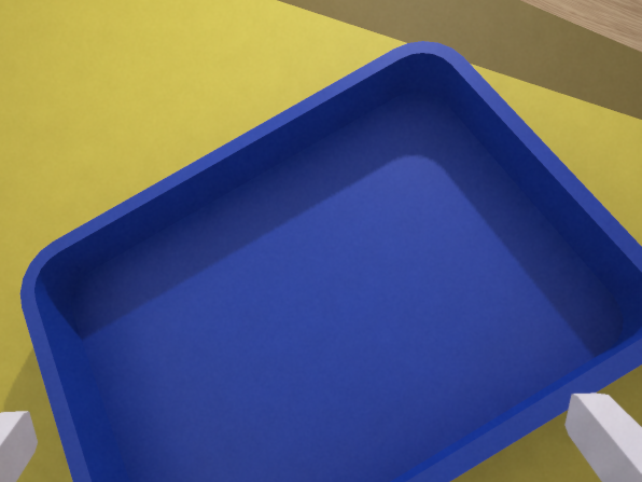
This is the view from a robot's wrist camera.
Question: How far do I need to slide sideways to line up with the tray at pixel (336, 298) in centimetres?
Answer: Right: 1.8 centimeters.

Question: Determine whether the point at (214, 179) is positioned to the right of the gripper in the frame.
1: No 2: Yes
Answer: 1

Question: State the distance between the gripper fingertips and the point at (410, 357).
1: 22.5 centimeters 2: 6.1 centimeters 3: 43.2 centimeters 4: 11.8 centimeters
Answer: 4

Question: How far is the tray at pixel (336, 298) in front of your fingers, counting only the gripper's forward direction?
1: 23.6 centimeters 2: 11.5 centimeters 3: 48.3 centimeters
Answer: 2

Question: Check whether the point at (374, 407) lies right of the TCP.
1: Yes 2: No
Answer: 1

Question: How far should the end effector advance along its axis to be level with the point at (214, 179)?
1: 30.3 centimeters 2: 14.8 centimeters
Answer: 2

